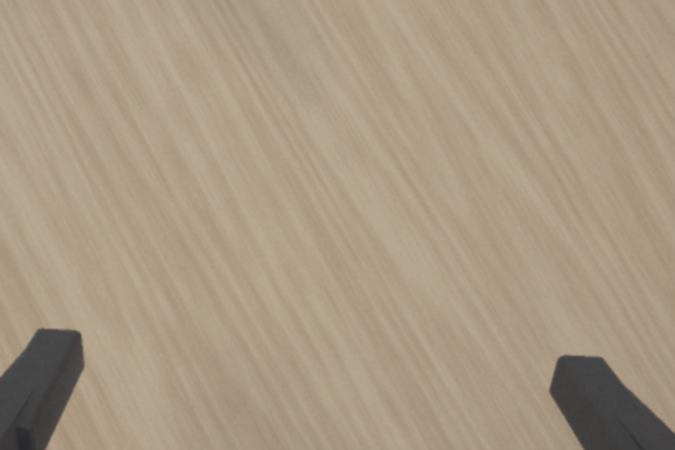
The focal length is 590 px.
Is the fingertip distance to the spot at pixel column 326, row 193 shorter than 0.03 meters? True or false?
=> False
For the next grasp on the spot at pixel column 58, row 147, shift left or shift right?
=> Left, judging by the image.
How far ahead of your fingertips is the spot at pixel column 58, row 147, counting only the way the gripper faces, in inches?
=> 2.6 inches ahead.
